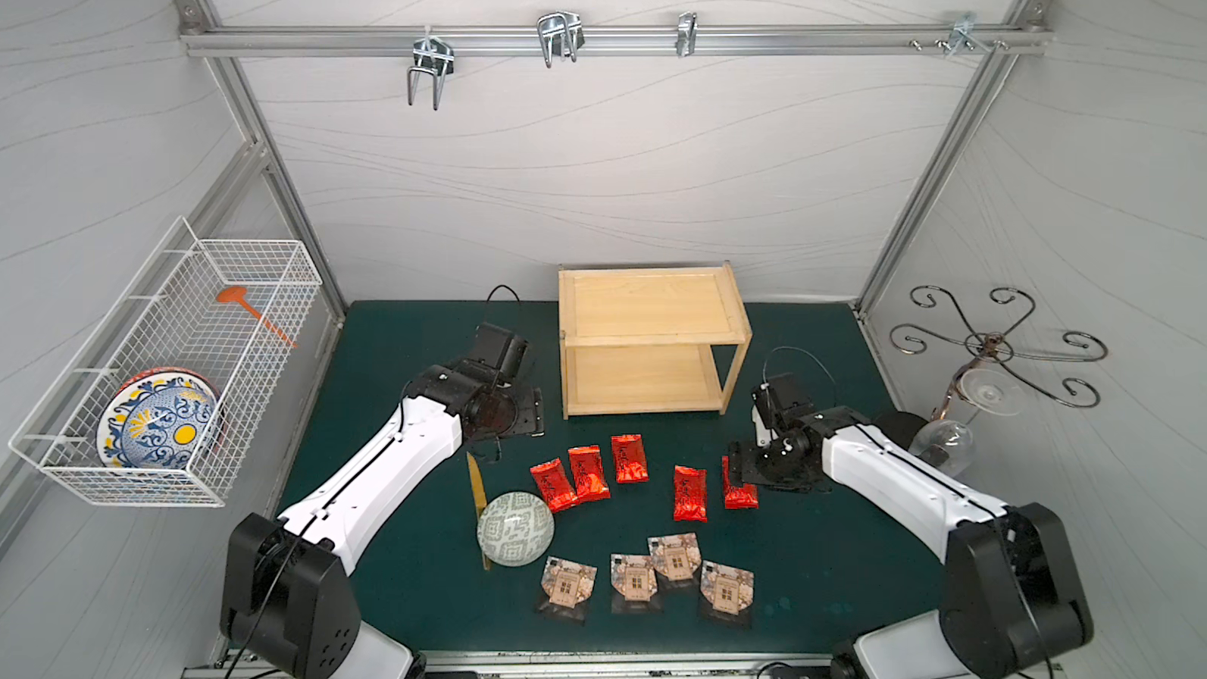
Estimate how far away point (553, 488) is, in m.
0.93
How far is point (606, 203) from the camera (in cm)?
106.6
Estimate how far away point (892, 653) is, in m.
0.60
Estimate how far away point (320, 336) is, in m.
1.22
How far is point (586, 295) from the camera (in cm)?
96.5
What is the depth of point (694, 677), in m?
0.78
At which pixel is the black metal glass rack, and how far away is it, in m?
(1078, 347), 0.719 m
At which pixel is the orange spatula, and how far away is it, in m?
(231, 294), 0.803 m
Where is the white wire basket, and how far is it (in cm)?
(167, 405), 63.5 cm
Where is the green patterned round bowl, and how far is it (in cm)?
(516, 528), 90.3 cm
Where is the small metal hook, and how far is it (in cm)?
(687, 39), 79.6 cm
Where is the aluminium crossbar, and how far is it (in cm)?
(620, 39), 79.9 cm
